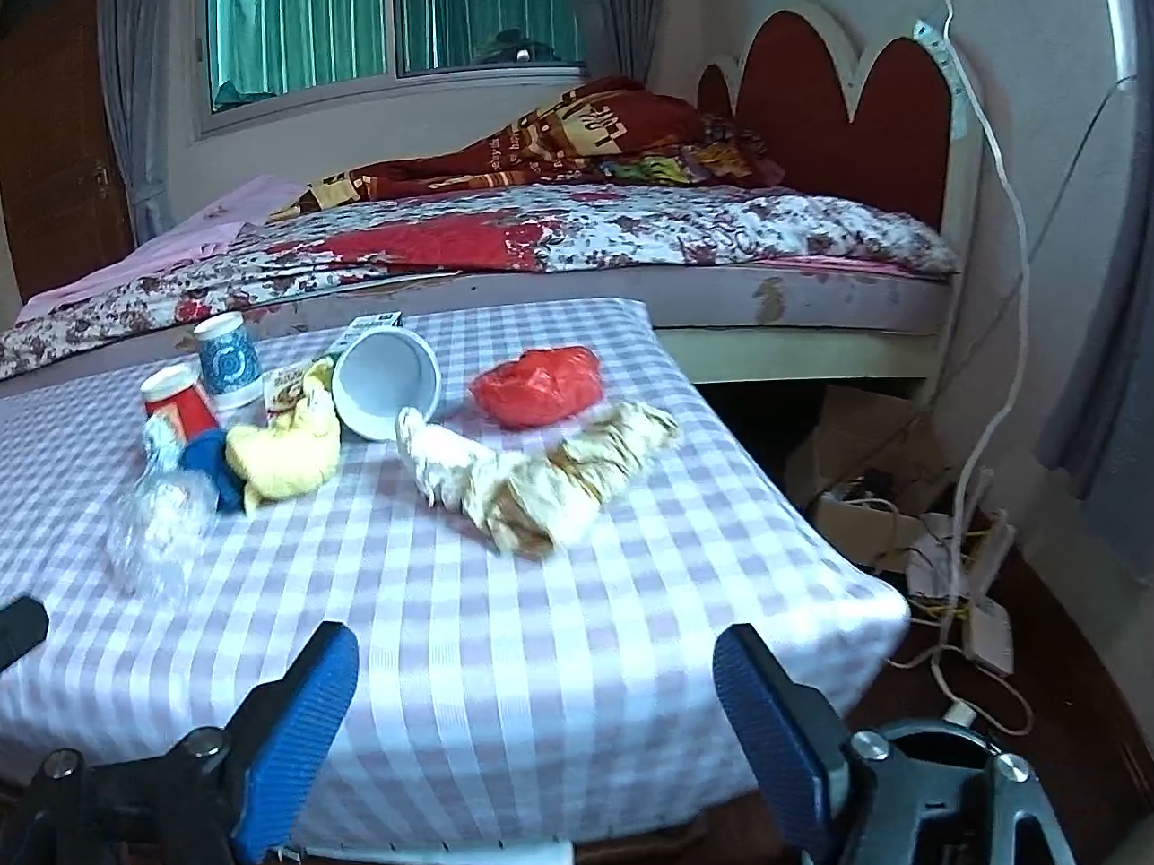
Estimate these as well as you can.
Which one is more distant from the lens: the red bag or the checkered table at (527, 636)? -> The red bag.
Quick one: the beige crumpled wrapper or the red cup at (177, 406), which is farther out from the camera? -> The red cup.
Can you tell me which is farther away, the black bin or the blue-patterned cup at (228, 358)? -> The blue-patterned cup.
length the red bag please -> ~94 mm.
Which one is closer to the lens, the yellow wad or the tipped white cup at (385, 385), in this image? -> The yellow wad.
